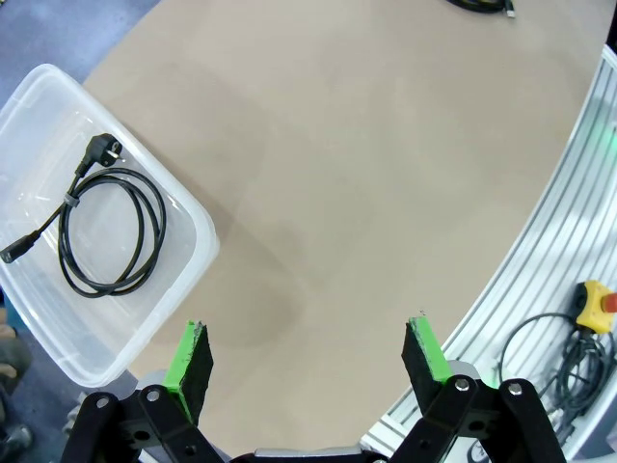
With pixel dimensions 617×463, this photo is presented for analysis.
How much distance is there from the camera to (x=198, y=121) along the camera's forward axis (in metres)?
0.394

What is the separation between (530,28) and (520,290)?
0.434 metres

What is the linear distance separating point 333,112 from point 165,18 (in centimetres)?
29.3

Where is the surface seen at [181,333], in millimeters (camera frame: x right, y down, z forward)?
(-144, 110, 375)

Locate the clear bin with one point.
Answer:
(198, 227)

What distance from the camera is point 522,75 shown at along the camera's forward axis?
389mm

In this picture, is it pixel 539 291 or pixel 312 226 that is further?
pixel 539 291

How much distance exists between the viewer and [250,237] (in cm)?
38.2

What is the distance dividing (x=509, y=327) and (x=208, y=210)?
1.657 feet

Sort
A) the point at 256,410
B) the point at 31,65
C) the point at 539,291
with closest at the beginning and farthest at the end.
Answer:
the point at 256,410 → the point at 539,291 → the point at 31,65

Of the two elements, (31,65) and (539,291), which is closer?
(539,291)

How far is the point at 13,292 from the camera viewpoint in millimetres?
265

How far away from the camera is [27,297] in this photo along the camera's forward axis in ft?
0.898

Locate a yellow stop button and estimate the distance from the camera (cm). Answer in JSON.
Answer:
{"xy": [598, 300], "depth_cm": 44.9}

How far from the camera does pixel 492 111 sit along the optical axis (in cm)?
38.6

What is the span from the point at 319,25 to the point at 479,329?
516 mm

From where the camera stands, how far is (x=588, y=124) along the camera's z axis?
53.1 centimetres

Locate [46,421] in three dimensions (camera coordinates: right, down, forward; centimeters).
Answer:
(-130.3, 91.6, 121.8)

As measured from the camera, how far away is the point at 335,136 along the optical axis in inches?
15.27
